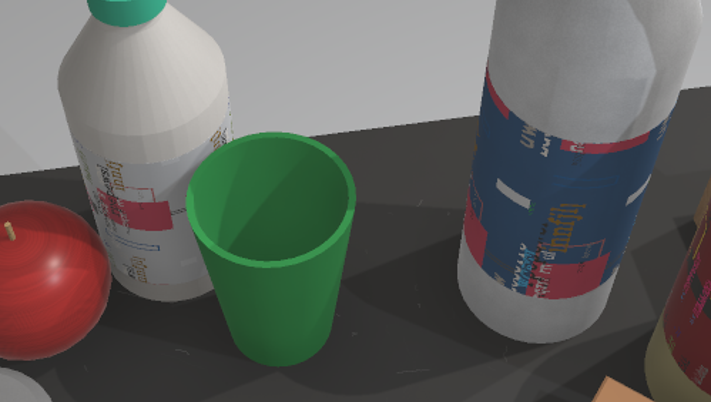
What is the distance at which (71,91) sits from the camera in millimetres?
455

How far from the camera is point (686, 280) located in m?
0.464

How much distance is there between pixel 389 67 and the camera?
152.9cm

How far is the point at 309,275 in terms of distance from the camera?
460 millimetres

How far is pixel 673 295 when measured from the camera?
485 millimetres

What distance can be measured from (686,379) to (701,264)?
6.7 cm

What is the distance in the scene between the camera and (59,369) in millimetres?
529

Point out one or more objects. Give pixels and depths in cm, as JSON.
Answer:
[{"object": "cup", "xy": [274, 221], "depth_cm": 52.3}]

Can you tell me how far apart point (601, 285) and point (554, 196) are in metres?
0.085

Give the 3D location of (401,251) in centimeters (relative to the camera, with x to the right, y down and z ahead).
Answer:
(2.3, 2.5, 56.9)

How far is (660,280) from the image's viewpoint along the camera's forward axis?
1.837 feet

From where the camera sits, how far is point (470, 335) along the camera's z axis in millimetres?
541

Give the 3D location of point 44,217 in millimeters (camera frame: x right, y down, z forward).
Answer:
(-135, 7, 502)
